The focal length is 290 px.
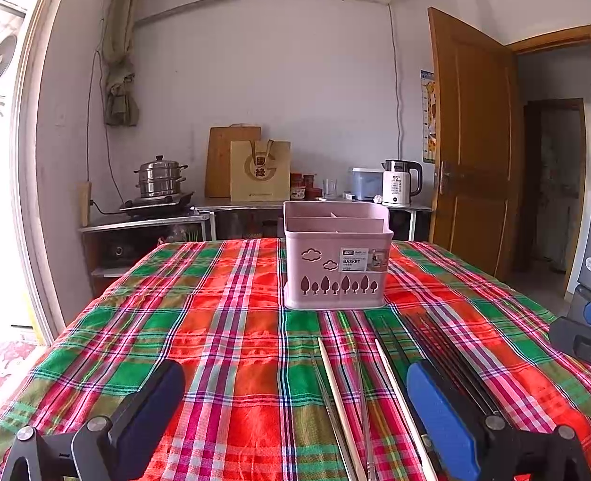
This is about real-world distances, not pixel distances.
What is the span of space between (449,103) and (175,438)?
1722mm

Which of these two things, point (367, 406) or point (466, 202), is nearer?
point (367, 406)

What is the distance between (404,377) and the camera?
25.0 centimetres

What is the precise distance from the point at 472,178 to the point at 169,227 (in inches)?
66.66

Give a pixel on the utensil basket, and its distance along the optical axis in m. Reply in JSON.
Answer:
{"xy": [337, 257], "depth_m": 0.383}

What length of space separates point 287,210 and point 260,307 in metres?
0.155

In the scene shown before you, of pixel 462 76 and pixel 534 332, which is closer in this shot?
pixel 534 332

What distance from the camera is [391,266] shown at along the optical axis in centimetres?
57.5

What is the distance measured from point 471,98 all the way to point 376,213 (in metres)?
1.481

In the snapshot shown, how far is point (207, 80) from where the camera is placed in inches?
62.20

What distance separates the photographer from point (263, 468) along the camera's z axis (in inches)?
6.11

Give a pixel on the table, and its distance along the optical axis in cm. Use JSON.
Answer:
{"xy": [216, 327], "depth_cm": 33.9}

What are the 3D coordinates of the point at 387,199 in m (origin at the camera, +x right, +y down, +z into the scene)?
(0.463, -0.216, 1.421)

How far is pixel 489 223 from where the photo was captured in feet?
5.069

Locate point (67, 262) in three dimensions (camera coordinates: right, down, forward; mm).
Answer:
(-1134, 66, 1116)

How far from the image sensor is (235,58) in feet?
5.136

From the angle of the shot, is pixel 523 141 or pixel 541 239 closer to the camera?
pixel 523 141

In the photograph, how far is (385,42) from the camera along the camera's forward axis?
1586mm

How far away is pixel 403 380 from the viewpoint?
24.7cm
